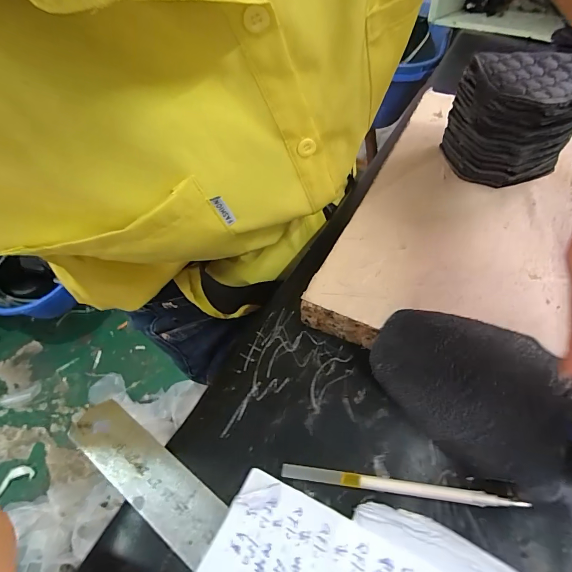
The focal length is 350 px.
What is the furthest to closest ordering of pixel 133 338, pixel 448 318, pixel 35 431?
pixel 133 338
pixel 35 431
pixel 448 318

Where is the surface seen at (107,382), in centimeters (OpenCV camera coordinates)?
(-49.9, 27.3, 105.8)

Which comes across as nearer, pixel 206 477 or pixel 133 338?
pixel 206 477

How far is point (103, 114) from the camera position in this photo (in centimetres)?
15.4

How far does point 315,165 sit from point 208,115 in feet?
0.28

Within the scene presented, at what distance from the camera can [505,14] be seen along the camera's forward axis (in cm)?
76.0

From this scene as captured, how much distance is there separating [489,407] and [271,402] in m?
0.12

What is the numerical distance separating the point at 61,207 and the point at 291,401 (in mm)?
152

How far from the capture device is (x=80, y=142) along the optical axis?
0.509 ft

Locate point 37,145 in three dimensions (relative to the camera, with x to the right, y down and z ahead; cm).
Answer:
(-10.1, -5.8, 15.1)

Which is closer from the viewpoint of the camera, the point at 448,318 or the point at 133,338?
the point at 448,318

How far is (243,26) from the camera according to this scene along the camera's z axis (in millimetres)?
168

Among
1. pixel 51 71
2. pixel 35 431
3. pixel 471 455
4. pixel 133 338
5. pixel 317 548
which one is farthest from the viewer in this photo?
pixel 133 338

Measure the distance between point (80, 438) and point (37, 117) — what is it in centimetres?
16.2

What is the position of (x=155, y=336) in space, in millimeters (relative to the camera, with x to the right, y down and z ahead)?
(-130, 51, 374)

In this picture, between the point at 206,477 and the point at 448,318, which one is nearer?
the point at 206,477

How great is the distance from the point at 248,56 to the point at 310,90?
4.3 cm

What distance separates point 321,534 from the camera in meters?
0.16

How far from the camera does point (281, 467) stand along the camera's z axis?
7.39 inches

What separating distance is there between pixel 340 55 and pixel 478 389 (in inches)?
8.08

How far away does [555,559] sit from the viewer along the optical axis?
0.16 m

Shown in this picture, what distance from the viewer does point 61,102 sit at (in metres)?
0.14

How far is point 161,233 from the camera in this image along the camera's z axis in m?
0.20
